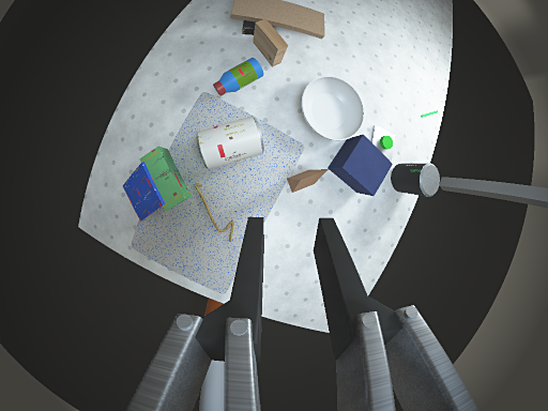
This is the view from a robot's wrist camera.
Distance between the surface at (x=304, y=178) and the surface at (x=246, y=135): 11.9 centimeters
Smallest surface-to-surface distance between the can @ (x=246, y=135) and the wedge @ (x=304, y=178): 7.0 centimeters
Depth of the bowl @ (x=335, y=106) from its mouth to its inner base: 3.3 centimeters
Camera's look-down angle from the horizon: 78°
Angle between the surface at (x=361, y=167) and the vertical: 90°
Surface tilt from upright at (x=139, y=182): 57°
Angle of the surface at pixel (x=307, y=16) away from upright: 82°
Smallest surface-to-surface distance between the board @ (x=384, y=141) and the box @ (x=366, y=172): 1.0 centimeters
